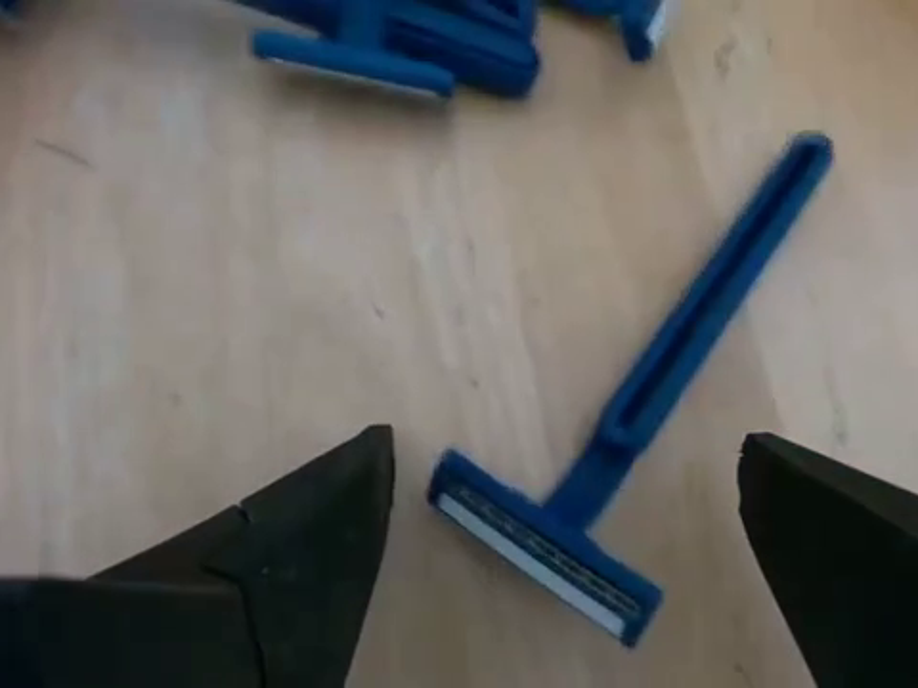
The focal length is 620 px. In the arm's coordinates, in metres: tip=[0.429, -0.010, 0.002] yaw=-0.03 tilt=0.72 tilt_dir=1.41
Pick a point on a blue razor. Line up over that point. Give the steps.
Blue razor: pixel (651, 404)
Where the gripper would land: (556, 454)
Gap right in the picture: about 0.017 m
Gap up in the picture: about 0.010 m
Picture right, in the arm's axes = (cos(yaw), sin(yaw)) = (cos(-0.03), sin(-0.03)) = (1.000, -0.030)
Picture up, in the arm's axes = (-sin(yaw), cos(yaw)) = (0.030, 1.000)
Move = gap right * picture right + gap up * picture up = 0.017 * (1.000, -0.030) + 0.010 * (0.030, 1.000) = (0.017, 0.009) m
New position = tip + move = (0.429, -0.010) + (0.017, 0.009) = (0.446, -0.001) m
Distance to move = sqrt(0.017^2 + 0.009^2) = 0.019 m
Lined up to begin with (within 0.02 m)? 0.019 < 0.02, so yes
